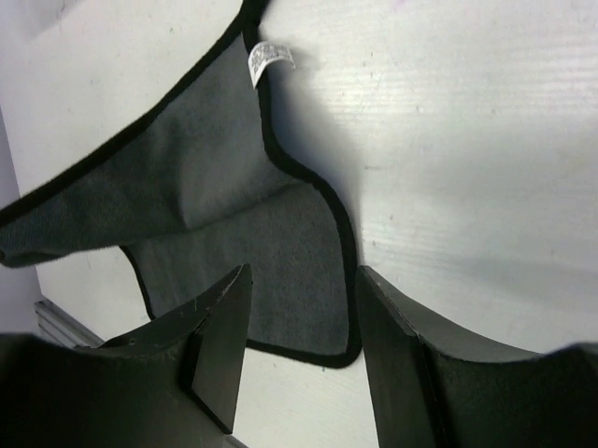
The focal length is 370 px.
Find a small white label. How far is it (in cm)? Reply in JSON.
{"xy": [264, 53], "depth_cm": 21.4}
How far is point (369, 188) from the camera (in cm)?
21.1
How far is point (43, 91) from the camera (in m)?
0.477
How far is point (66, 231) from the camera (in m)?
0.267
